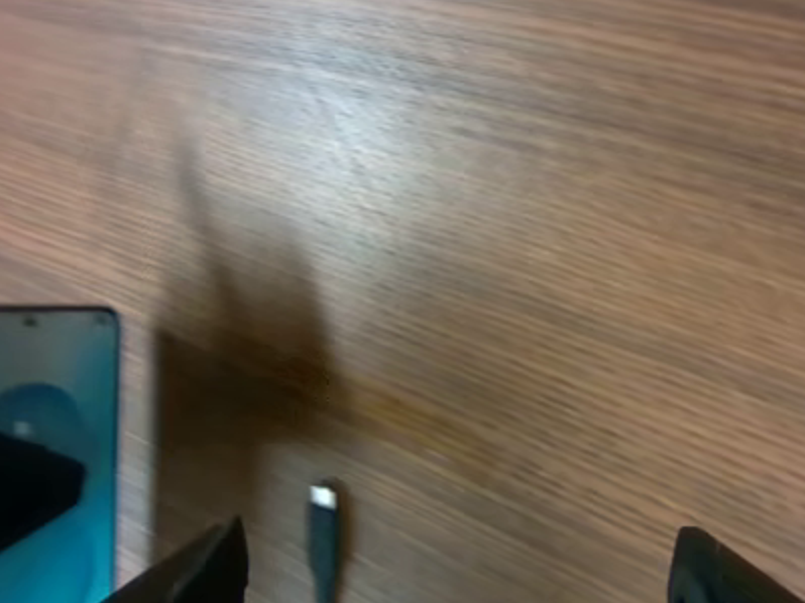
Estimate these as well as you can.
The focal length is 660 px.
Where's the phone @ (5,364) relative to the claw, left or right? The phone @ (5,364)? left.
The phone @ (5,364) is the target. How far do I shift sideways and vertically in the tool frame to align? It's 14.4 cm left and 2.7 cm down.
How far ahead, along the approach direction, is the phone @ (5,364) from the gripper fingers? Approx. 10.8 cm.
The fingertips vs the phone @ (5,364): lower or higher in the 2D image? In the 2D image, the fingertips appear lower than the phone @ (5,364).
